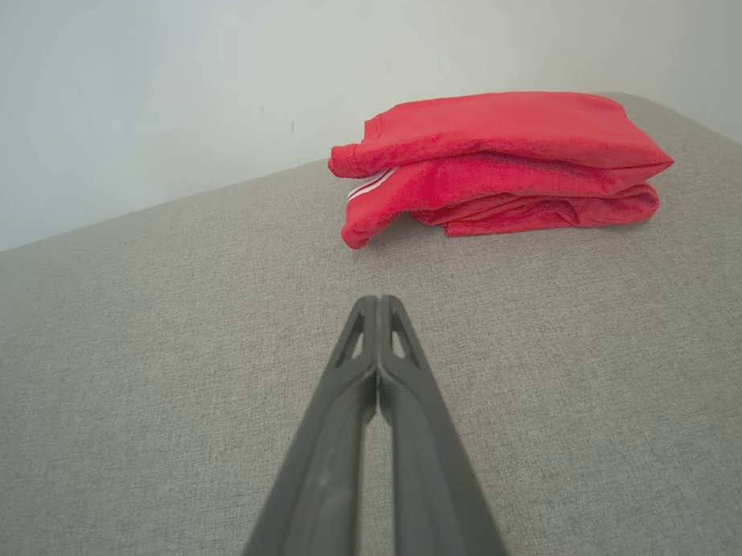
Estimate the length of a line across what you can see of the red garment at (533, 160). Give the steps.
Actual size ≈ 18.9 cm
Opposite edges: (356, 177), (659, 149)
Apparent size = √((659 − 356)² + (177 − 149)²) = 304 px
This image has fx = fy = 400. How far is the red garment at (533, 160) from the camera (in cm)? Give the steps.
Distance from the camera = focal length × actual size ÷ apparent size = 400 × 18.9 ÷ 304 = 24.9 cm
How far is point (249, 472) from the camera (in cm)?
19.4
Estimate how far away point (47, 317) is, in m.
0.311
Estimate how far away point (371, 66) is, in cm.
54.1
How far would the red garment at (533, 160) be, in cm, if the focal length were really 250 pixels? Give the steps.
Distance from the camera = focal length × actual size ÷ apparent size = 250 × 18.9 ÷ 304 = 15.5 cm
